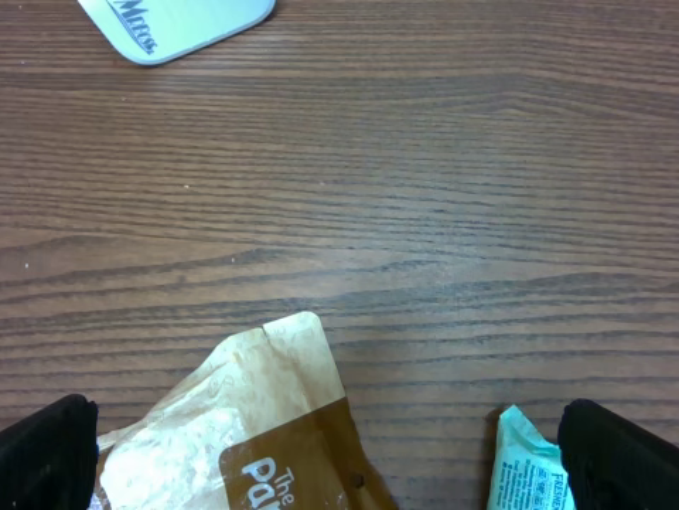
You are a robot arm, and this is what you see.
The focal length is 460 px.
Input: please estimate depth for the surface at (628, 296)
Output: 21.5 centimetres.
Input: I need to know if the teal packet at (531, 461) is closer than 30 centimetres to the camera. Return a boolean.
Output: True
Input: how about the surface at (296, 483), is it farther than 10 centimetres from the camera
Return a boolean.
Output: True
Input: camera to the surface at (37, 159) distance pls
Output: 25.4 centimetres.
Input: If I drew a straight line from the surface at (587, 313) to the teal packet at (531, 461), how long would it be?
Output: 7.7 centimetres.
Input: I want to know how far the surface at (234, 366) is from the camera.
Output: 20.2 centimetres.
